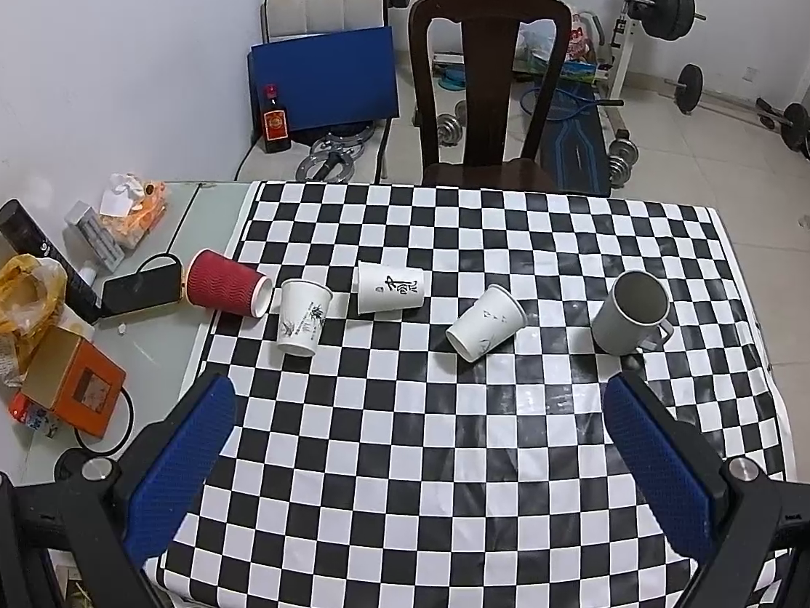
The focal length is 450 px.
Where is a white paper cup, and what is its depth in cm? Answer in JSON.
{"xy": [496, 316], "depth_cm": 53.5}
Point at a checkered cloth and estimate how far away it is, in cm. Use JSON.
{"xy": [395, 489], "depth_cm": 45.6}
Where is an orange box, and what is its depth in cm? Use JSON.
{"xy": [72, 378], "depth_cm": 41.7}
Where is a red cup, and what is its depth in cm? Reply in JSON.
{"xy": [222, 283], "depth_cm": 55.7}
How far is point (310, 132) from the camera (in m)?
1.327
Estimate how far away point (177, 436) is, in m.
0.083
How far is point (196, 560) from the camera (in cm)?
38.0
